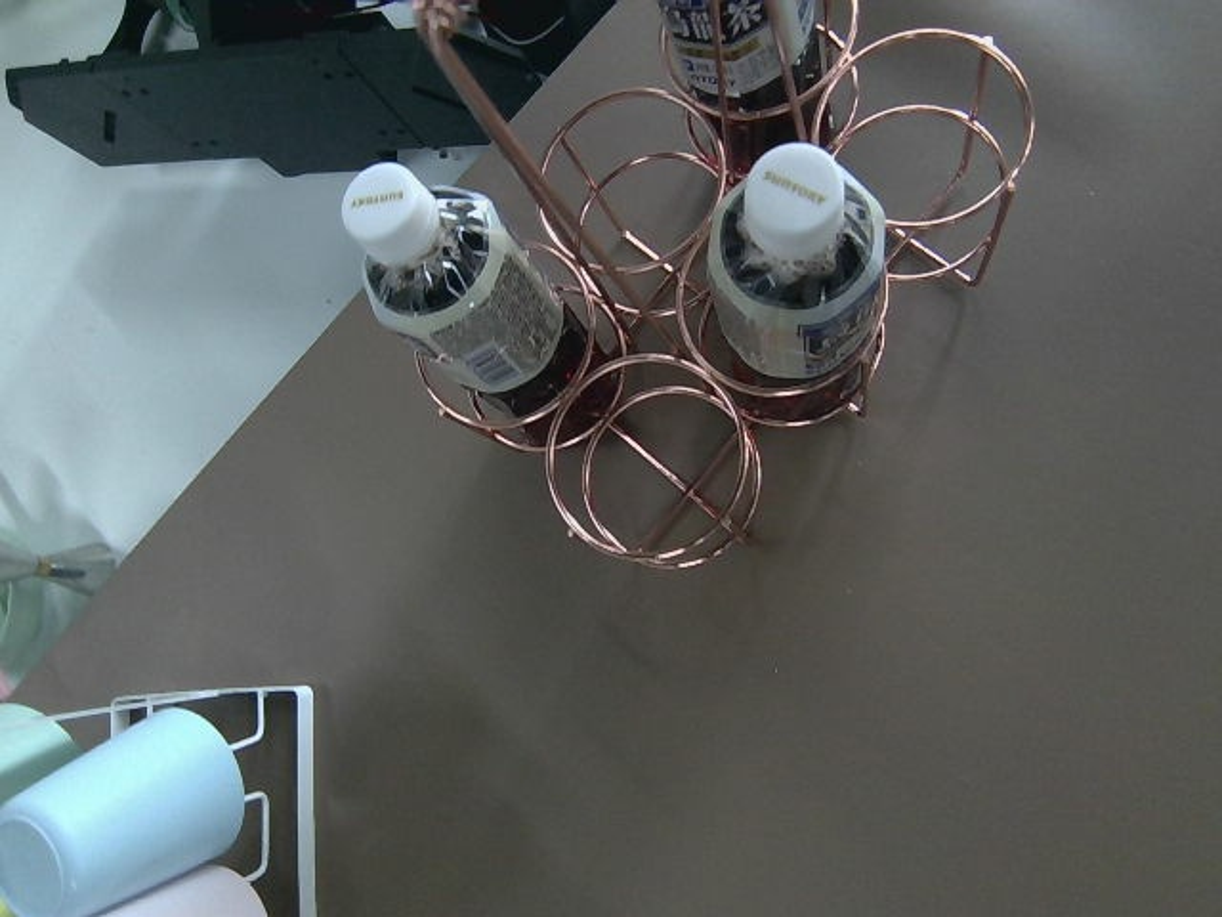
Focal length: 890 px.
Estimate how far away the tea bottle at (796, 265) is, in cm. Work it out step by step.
True size ≈ 5.9 cm
Edges: (707, 265), (883, 265)
Size in the image = 883 - 707 = 176 px
Distance = focal length · true size / size in the image = 890 · 5.9 / 176 = 29.8 cm
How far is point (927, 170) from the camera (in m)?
0.47
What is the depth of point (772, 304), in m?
0.30
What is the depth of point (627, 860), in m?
0.46
